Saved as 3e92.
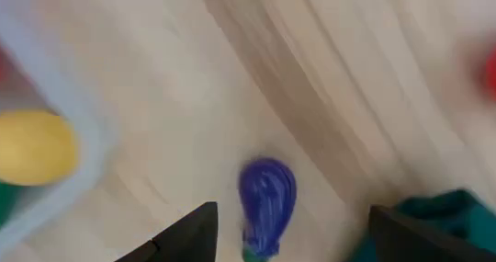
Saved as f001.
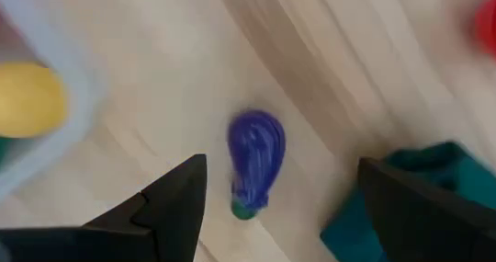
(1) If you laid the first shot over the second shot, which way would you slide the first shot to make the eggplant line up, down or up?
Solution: up
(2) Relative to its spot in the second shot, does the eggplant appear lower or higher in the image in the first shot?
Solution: lower
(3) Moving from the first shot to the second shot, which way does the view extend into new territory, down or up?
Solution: down
